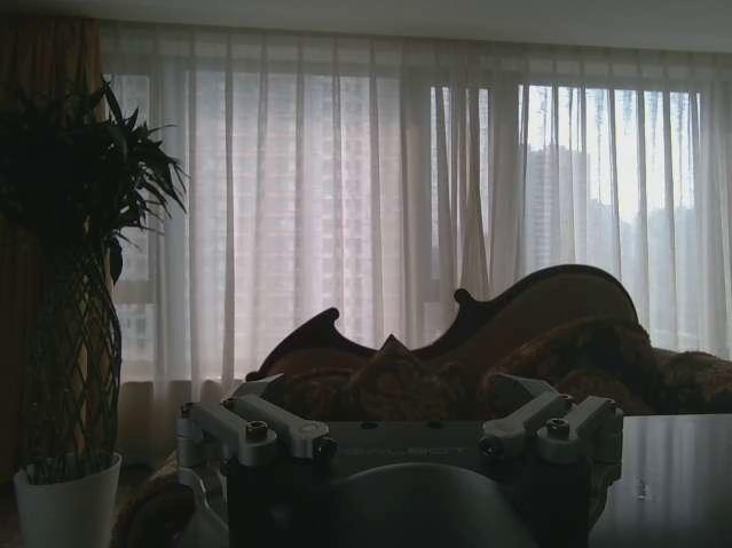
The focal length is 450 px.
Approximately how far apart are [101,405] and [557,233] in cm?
237.1

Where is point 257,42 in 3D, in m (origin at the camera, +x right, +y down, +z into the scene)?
(-0.577, -1.227, 2.382)

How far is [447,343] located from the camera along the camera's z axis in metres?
1.869

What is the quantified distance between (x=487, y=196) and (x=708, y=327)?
1547 millimetres

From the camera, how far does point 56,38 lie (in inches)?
84.38

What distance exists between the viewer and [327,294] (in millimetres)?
2402

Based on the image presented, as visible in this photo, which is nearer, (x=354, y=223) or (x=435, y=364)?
(x=435, y=364)

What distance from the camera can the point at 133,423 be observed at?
2302 mm

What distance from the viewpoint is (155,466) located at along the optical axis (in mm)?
2265

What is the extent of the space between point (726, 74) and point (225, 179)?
296.8 cm

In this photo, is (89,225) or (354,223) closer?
(89,225)

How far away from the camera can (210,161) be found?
2350 mm

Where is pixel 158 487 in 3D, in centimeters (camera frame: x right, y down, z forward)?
(-40.5, 41.9, 86.8)

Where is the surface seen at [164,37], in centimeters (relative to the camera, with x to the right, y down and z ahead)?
(-104.6, -123.1, 232.8)

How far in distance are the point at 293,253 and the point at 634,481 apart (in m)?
2.083

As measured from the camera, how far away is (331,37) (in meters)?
2.421

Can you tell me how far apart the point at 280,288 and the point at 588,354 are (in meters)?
1.486

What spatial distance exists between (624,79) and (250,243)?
2.332m

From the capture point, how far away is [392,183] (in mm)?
2446

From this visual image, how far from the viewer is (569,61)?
8.449 ft

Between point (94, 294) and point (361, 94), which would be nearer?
point (94, 294)
